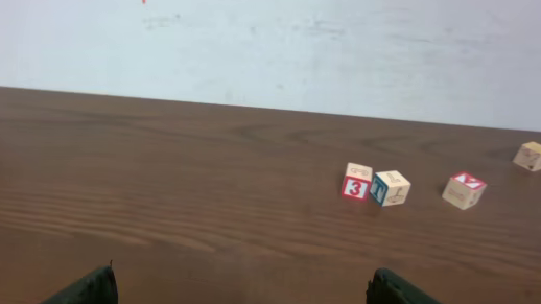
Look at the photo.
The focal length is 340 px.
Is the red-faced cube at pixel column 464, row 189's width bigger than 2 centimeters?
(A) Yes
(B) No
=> A
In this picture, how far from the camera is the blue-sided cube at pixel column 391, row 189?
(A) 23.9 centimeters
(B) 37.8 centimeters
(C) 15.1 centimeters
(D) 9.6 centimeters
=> B
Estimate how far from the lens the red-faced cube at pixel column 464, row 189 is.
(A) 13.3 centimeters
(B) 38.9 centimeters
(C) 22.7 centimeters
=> B
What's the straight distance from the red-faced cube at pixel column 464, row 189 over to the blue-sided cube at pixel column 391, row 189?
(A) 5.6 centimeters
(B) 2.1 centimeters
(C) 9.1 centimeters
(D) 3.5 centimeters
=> C
